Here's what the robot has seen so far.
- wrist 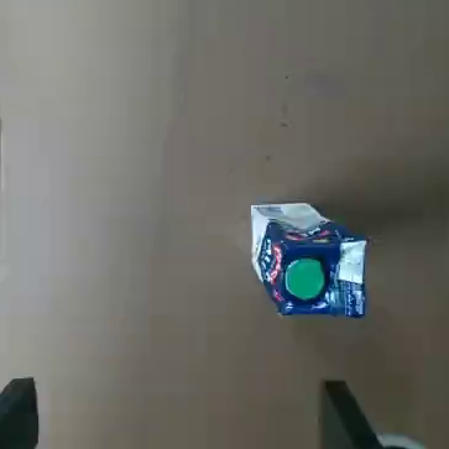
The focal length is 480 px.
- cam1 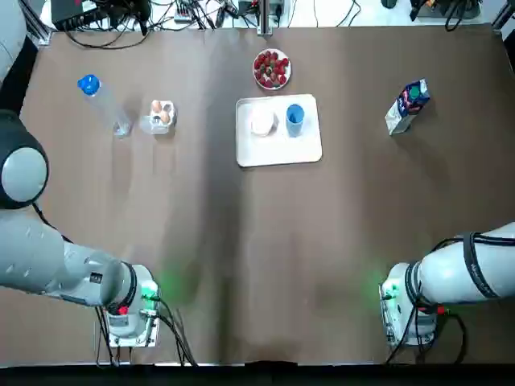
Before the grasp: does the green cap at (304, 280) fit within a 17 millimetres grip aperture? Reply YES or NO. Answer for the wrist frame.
NO
